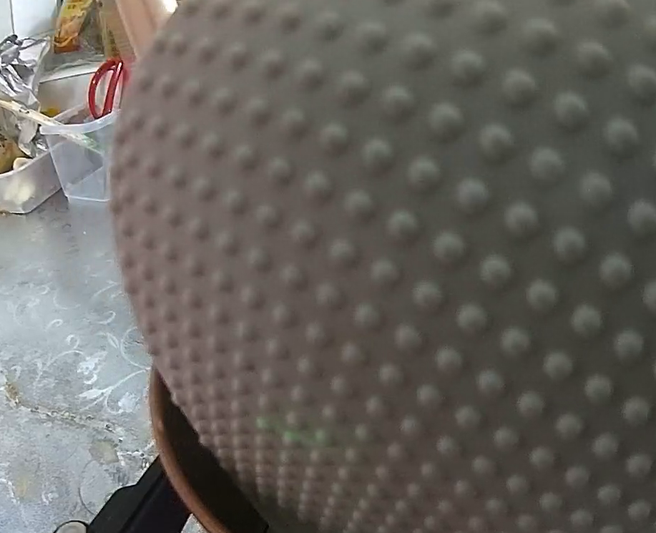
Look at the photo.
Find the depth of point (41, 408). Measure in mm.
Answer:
213 mm, roughly.
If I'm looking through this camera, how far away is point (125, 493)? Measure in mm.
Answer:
It's about 78 mm away.
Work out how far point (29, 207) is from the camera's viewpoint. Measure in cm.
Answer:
40.3 cm.
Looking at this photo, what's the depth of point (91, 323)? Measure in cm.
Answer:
I'd estimate 27.1 cm.
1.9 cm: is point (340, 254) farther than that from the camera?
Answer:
Yep.
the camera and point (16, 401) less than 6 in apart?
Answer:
Nope.
